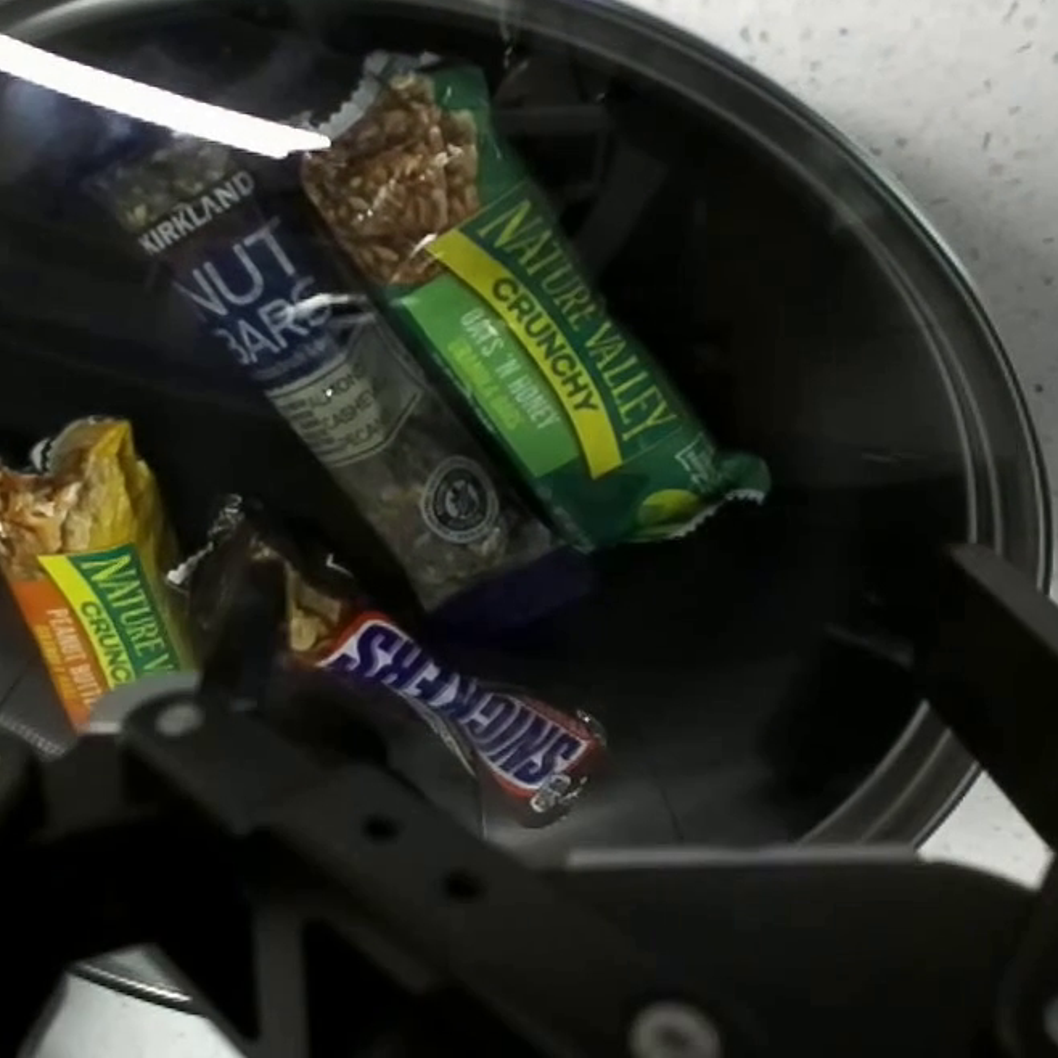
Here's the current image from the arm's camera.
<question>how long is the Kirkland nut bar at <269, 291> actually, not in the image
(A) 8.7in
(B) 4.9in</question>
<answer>B</answer>
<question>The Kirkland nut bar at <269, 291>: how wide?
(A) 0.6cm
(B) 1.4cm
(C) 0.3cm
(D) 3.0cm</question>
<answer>D</answer>
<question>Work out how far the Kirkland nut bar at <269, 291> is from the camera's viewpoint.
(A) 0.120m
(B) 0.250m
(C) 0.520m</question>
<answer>B</answer>
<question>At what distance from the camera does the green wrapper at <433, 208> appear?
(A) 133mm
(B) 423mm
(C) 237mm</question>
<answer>C</answer>
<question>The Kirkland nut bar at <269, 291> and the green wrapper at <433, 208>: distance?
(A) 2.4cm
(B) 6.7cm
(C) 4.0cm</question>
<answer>C</answer>
